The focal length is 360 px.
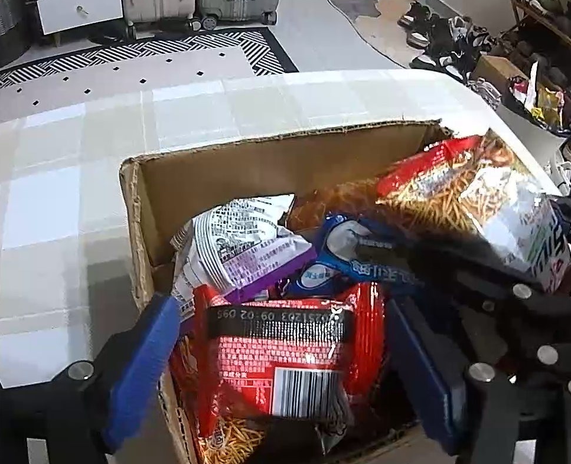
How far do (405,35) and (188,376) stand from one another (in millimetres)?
1870

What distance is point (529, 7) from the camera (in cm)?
109.3

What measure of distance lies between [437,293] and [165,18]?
151.2cm

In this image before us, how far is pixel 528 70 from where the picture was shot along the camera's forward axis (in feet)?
3.966

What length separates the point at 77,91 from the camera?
3.333 ft

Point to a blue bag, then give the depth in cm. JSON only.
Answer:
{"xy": [346, 258], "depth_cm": 16.1}

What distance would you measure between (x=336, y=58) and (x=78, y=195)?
1.285 m

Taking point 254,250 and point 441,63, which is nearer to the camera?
point 254,250

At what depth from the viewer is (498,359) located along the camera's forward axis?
9.3 centimetres

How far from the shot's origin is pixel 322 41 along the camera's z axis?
138.3 cm

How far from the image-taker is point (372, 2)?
1814 mm

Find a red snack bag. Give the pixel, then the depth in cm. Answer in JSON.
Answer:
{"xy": [293, 353], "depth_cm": 12.9}

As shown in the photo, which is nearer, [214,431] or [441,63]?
[214,431]

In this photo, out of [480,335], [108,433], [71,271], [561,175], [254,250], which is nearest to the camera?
[108,433]

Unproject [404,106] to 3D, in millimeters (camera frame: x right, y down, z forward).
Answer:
(141, -147, 397)

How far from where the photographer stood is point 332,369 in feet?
0.421

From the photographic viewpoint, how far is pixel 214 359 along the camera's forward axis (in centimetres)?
12.7

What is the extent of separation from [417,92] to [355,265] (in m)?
0.354

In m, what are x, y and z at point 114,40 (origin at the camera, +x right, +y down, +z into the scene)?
(-0.702, -0.766, 1.211)
